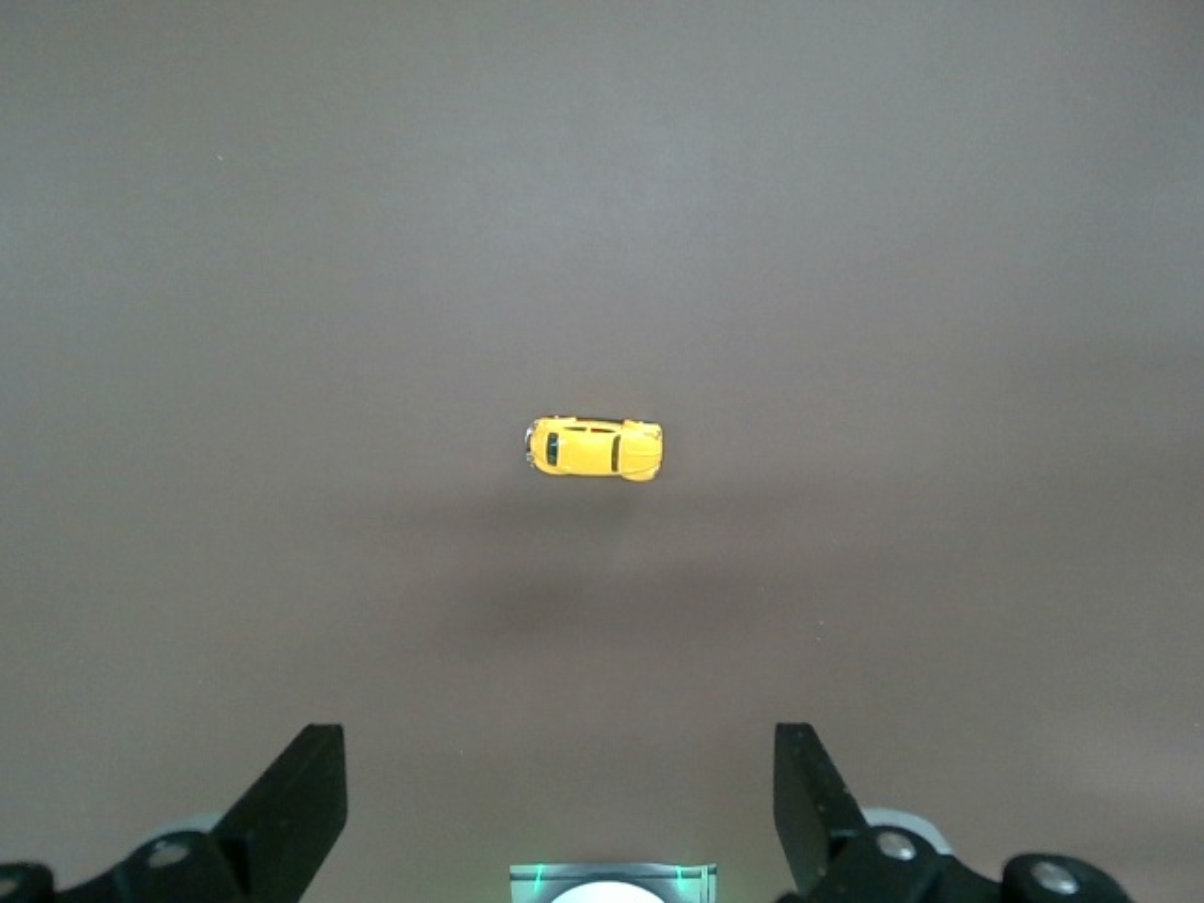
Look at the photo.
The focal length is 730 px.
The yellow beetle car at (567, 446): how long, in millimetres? approx. 108 mm
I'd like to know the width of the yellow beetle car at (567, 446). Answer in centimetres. approx. 4.5 cm
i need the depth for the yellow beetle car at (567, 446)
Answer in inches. approx. 22.4 in
